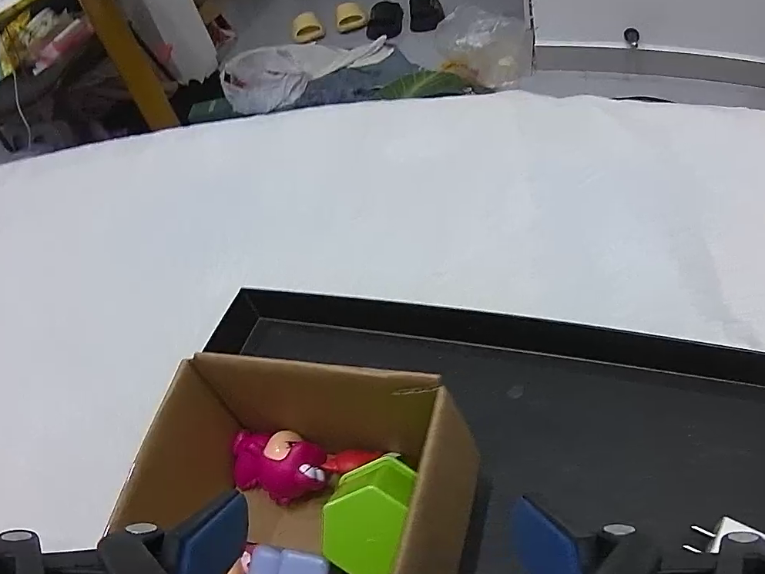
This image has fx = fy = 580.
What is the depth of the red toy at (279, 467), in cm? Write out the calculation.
Actual size ≈ 4.3 cm
Opposite edges: (279, 431), (280, 504)
Size in pixels = √((280 − 279)² + (504 − 431)²) = 73 px
Depth = focal length × actual size ÷ size in pixels = 580 × 4.3 ÷ 73 = 34.2 cm
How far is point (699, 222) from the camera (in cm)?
40.0
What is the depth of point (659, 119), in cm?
47.6
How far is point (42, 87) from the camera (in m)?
1.192
